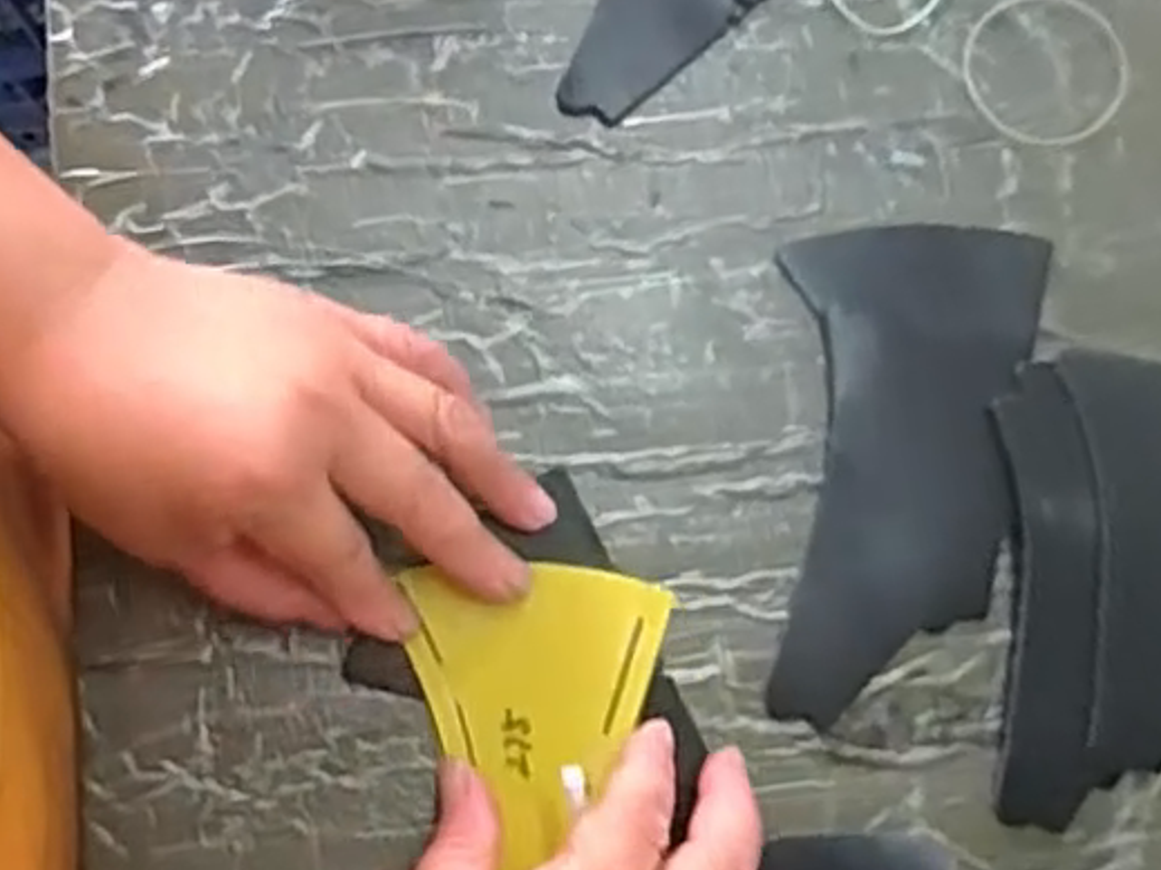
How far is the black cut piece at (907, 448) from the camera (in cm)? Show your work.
Edge pixels: (847, 230), (830, 727)
True size ≈ 15.4 cm
Size in pixels = √((847 − 830)² + (727 − 230)²) = 497 px
Focal length ≈ 1340 px
Distance = focal length × true size ÷ size in pixels = 1340 × 15.4 ÷ 497 = 41.5 cm
